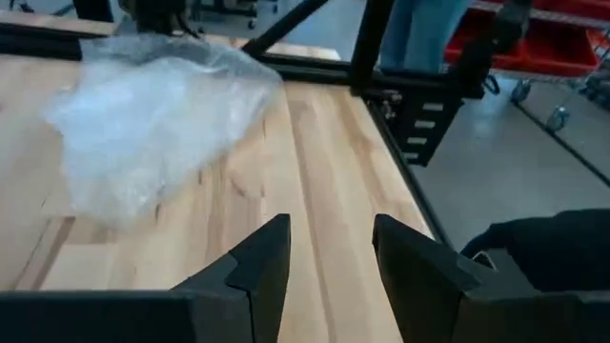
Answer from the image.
Give me the depth of point (131, 274).
A. 24.2 cm
B. 42.3 cm
C. 7.9 cm
D. 13.8 cm
Answer:
A. 24.2 cm
Give me the depth of point (154, 61).
A. 72.9 cm
B. 47.0 cm
C. 175.2 cm
D. 113.0 cm
Answer:
B. 47.0 cm
Give me the depth of point (395, 169).
A. 39.6 cm
B. 66.5 cm
C. 111.6 cm
Answer:
A. 39.6 cm
Give me the depth of point (54, 152).
A. 67.7 cm
B. 142.8 cm
C. 32.1 cm
D. 15.2 cm
Answer:
C. 32.1 cm
Give me the depth of point (24, 105).
A. 20.6 cm
B. 65.9 cm
C. 36.8 cm
D. 11.5 cm
Answer:
C. 36.8 cm
Give me the depth of point (214, 240).
A. 40.7 cm
B. 27.7 cm
C. 12.9 cm
D. 18.9 cm
Answer:
B. 27.7 cm
What distance separates point (300, 157) from the camera?
A. 38.2 cm
B. 148.5 cm
C. 292.9 cm
D. 75.3 cm
Answer:
A. 38.2 cm
